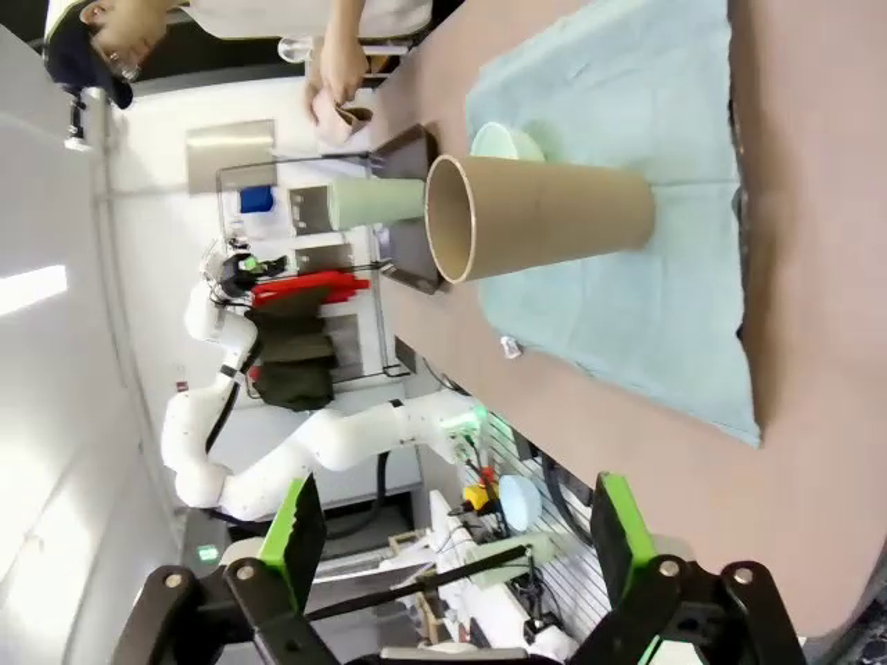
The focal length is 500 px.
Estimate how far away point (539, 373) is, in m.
0.585
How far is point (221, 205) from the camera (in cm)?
390.5
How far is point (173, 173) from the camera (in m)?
3.706
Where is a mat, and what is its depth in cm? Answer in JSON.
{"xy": [652, 319], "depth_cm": 37.5}
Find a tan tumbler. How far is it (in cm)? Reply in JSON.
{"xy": [541, 214], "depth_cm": 30.9}
